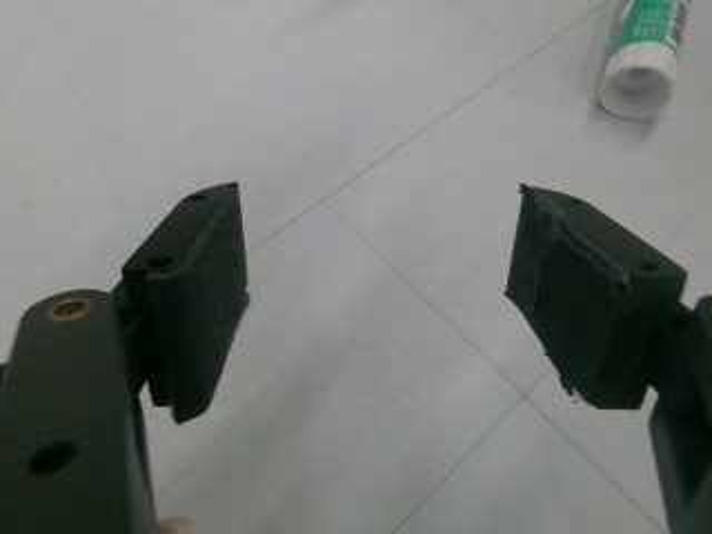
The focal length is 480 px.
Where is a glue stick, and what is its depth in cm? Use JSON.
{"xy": [646, 52], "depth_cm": 17.7}
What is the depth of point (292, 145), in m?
0.186
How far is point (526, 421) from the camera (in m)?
0.140
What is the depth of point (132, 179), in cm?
17.7
